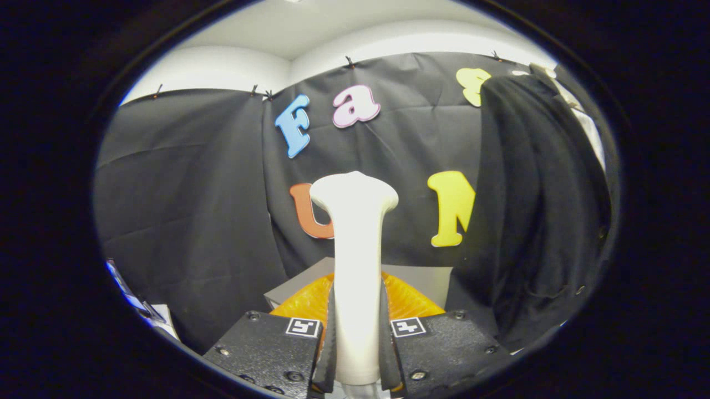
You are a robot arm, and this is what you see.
Query: Distance of the spot at pixel x=400, y=234 from the lens?
Result: 667 millimetres.
Query: Tell me which of the spot at pixel x=355, y=323 and the spot at pixel x=249, y=121 is more distant from the lens.
Result: The spot at pixel x=249, y=121 lies farther out.
Query: How far into the scene is the spot at pixel x=282, y=125, counting from the camera?
Result: Roughly 783 millimetres.
